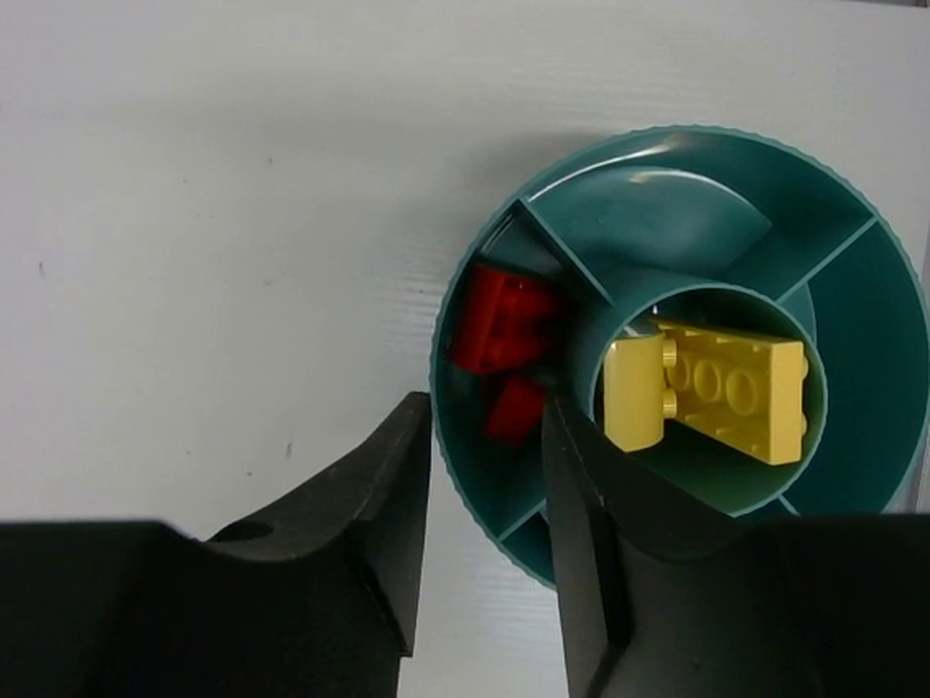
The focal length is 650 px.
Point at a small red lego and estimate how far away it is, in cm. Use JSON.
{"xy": [516, 414], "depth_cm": 22.8}
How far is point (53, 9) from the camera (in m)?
0.269
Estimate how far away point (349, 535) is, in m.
0.070
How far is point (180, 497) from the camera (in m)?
0.291
